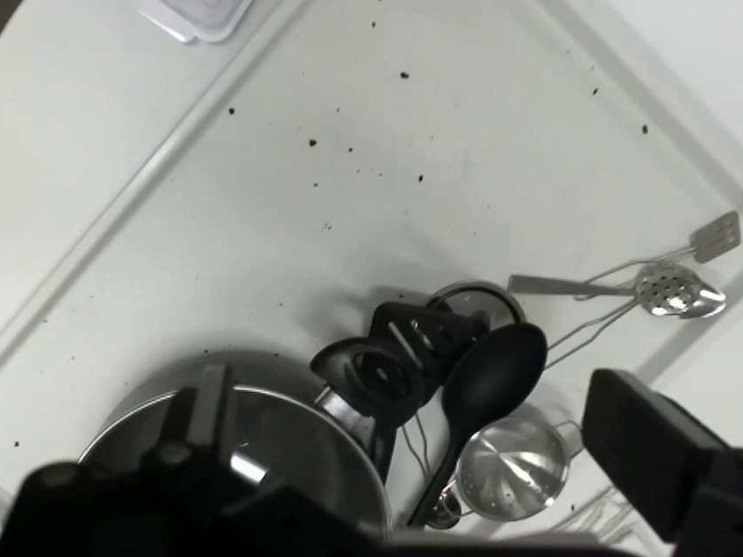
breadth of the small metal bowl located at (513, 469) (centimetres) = 8.9
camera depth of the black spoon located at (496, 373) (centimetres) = 51.5
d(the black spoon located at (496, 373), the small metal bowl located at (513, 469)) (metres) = 0.097
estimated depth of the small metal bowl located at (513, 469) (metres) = 0.552
